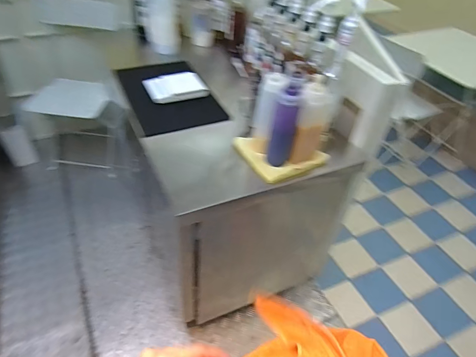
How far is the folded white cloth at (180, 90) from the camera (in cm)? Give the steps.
Endpoints: (147, 92), (204, 83)
Actual size ≈ 20.8 cm
Apparent size = √((204 - 147)² + (92 - 83)²) = 58 px
Focal length ≈ 330 px
Depth = focal length × actual size / apparent size = 330 × 20.8 / 58 = 118.3 cm
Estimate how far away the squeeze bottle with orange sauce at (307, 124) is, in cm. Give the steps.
Endpoints: (319, 74), (302, 162)
Actual size ≈ 23.5 cm
Apparent size = √((319 - 302)² + (162 - 74)²) = 90 px
Depth = focal length × actual size / apparent size = 330 × 23.5 / 90 = 86.2 cm
